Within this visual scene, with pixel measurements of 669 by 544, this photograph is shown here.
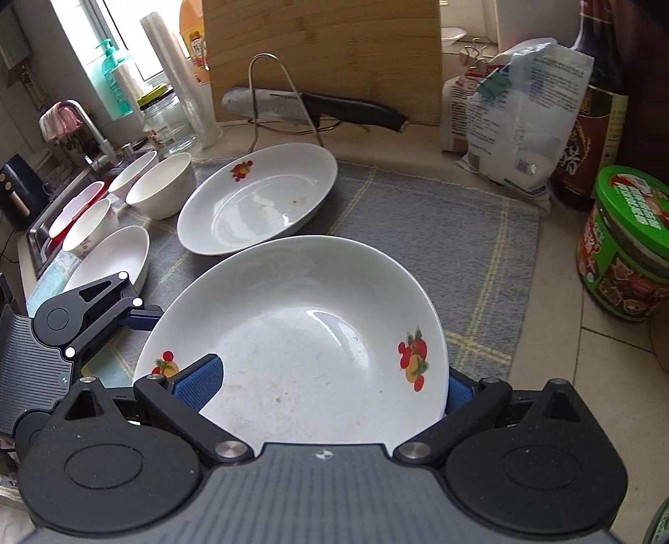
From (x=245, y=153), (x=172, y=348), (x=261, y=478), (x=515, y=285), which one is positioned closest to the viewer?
(x=261, y=478)

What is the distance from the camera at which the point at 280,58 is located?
0.309m

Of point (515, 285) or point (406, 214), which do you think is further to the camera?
point (406, 214)

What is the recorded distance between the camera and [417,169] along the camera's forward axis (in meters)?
0.310

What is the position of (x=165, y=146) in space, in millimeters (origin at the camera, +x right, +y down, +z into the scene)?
(-329, -292, 536)

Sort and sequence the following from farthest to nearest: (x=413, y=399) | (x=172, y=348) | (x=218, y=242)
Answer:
(x=218, y=242) > (x=172, y=348) > (x=413, y=399)

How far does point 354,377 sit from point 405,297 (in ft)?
0.159

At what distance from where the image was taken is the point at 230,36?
1.053 feet

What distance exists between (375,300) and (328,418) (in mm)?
64

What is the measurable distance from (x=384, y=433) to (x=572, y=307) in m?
0.172

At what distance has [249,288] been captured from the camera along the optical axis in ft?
0.597

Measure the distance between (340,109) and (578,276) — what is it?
0.282 metres

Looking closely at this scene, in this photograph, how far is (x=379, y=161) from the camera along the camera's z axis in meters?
0.334

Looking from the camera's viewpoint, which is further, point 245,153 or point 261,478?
point 245,153

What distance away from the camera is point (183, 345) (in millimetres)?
167

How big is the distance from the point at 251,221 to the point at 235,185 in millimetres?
81

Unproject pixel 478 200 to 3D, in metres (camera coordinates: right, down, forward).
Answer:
(0.143, -0.081, 0.256)

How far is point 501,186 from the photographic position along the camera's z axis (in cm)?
26.4

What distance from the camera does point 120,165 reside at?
703 millimetres

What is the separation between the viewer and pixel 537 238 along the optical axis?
0.714ft

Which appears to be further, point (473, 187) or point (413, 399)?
point (473, 187)

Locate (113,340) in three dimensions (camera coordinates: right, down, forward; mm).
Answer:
(-229, 58, 279)

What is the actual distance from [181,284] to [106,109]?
923 millimetres
